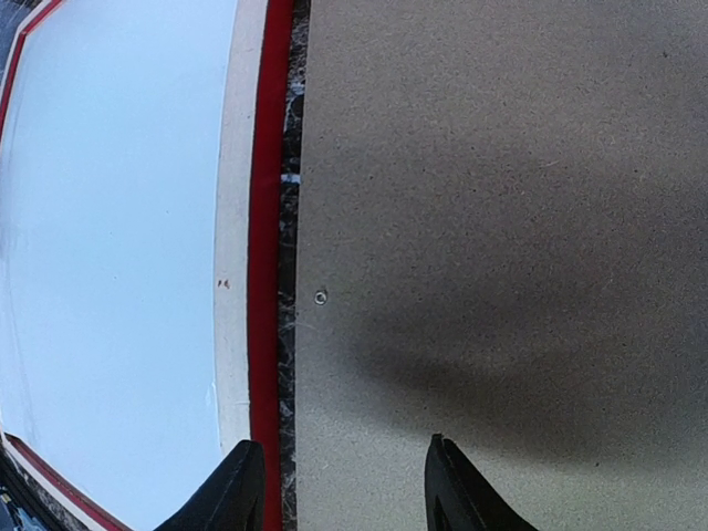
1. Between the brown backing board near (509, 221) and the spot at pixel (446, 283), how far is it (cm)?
Straight line: 2.8 cm.
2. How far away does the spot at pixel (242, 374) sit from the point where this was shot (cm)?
I'd say 12.9 cm.
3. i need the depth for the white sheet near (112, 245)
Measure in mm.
Estimated at 180 mm.
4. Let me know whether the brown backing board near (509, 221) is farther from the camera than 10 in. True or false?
False.
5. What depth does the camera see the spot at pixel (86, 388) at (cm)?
The depth is 19.7 cm.
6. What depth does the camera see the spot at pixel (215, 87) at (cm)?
15.3 cm or so.
